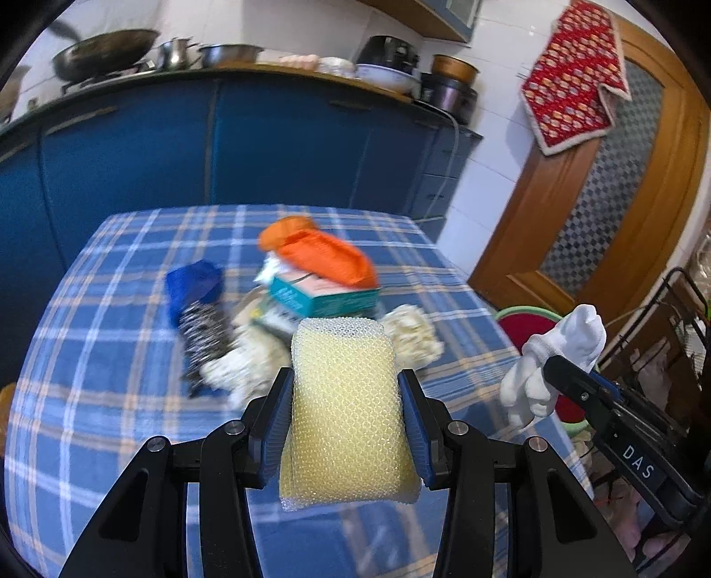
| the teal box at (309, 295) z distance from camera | 18.7 centimetres |
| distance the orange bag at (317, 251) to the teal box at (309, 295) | 5.3 centimetres |
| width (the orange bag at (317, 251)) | 3.6 centimetres |
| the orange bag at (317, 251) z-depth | 22.5 centimetres |
